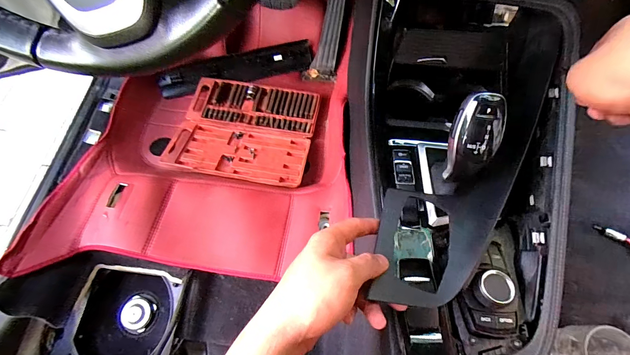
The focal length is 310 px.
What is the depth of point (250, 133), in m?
0.733
